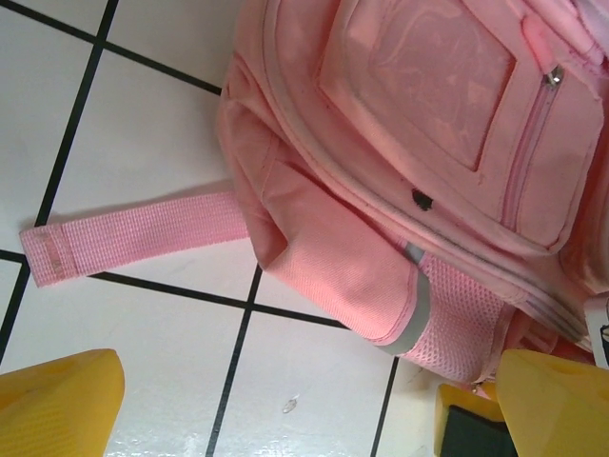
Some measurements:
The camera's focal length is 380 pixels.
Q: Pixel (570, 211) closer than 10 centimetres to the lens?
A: no
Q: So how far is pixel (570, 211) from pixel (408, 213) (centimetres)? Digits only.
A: 9.6
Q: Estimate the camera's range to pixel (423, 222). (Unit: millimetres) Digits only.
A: 152
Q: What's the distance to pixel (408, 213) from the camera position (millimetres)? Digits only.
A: 151
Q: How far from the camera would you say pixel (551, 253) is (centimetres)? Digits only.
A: 17.9
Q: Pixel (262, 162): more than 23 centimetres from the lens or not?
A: no
